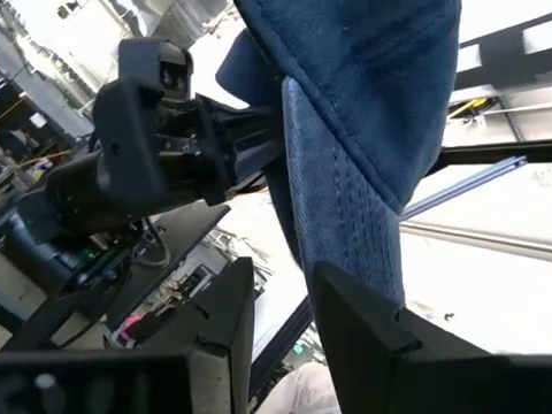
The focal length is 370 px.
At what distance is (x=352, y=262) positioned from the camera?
5.67 inches

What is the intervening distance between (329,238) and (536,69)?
3.885ft

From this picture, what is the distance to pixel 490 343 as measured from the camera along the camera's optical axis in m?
2.657

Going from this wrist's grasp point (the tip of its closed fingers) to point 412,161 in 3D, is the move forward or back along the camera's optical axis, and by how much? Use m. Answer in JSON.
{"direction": "forward", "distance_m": 0.069}

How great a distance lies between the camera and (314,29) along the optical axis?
0.433 feet

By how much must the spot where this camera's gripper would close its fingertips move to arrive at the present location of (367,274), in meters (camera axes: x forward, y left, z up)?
(0.041, -0.033, -0.007)

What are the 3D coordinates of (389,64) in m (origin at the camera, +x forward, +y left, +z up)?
(0.158, -0.047, 0.059)

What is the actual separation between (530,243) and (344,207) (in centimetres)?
275.3

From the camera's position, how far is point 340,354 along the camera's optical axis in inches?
3.29

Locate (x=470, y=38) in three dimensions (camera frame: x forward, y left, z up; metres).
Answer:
(1.096, -0.558, 0.483)

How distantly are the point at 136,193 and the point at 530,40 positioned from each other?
3.871 feet

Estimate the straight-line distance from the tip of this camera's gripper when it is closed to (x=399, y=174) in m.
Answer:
0.091

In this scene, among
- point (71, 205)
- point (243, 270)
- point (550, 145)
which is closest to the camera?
point (243, 270)

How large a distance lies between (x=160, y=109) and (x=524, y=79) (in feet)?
3.882

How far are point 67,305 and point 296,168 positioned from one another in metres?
0.521

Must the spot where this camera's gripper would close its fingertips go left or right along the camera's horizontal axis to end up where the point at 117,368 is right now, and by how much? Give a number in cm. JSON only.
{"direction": "left", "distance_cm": 1.9}

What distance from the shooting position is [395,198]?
173mm

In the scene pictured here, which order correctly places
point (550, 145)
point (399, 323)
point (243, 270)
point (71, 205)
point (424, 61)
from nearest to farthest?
point (399, 323) < point (243, 270) < point (424, 61) < point (71, 205) < point (550, 145)

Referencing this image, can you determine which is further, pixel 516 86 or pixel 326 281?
pixel 516 86

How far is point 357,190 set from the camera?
0.152 meters

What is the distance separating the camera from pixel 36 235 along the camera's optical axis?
0.256 meters

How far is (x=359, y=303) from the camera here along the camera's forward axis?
78 millimetres

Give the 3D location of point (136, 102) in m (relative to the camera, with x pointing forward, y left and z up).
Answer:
(0.165, 0.063, 0.047)

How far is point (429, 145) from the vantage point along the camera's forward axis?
0.594 ft

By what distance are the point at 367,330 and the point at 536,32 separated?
120.3cm

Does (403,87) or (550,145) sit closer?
(403,87)
